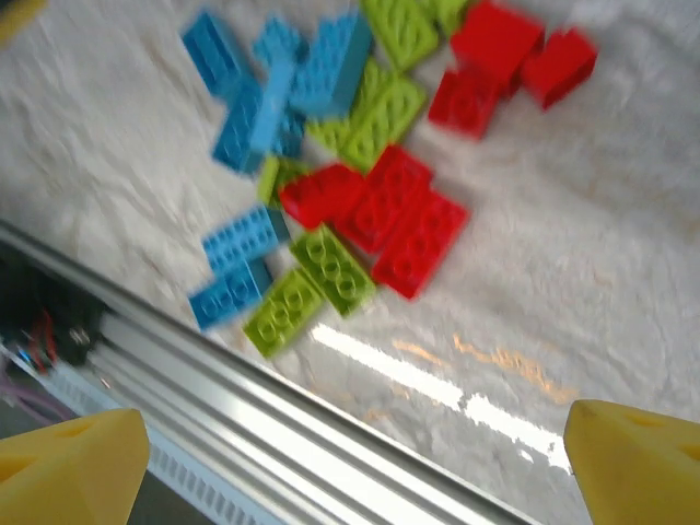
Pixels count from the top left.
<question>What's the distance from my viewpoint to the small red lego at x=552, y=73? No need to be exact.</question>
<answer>Close to 9 inches.</answer>
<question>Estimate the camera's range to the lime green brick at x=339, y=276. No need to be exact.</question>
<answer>11 inches, roughly.</answer>
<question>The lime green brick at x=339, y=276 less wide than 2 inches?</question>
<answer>Yes.</answer>
